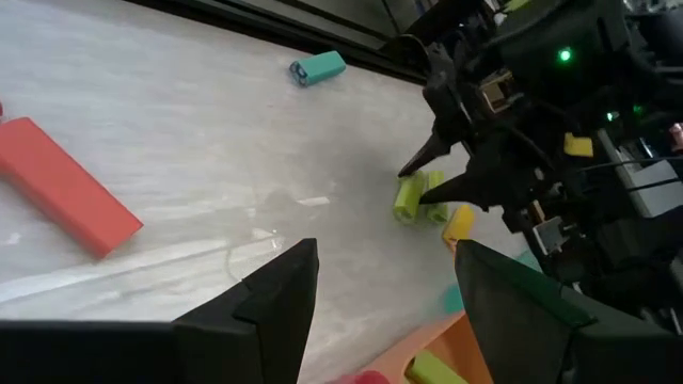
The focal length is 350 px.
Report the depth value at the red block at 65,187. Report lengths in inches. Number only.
6.7

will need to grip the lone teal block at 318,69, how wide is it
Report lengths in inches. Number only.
1.0

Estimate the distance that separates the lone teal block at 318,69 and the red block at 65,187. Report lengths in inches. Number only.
9.7

